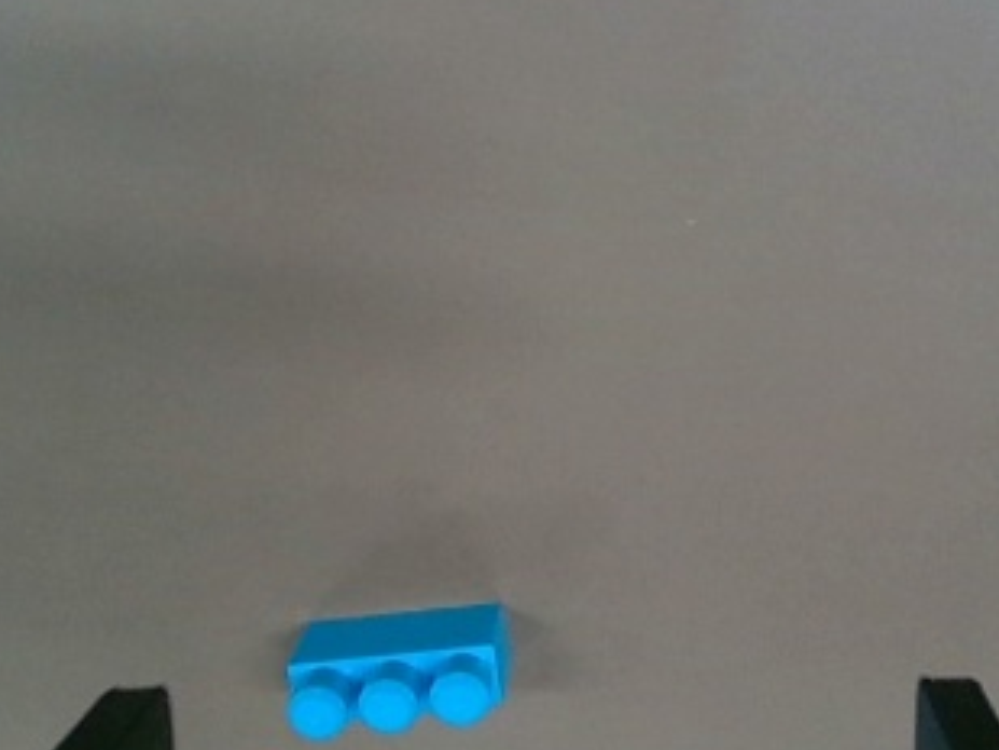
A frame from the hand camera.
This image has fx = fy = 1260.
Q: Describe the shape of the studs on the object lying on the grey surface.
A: The studs are round, like short cylinders.
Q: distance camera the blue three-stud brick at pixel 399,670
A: Somewhere near 0.556 m.
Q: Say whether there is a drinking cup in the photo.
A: No, there is no drinking cup in the photo.
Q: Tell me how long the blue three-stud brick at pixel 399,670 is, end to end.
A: Around 0.102 m, longest side.
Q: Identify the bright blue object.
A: It is a toy building brick.
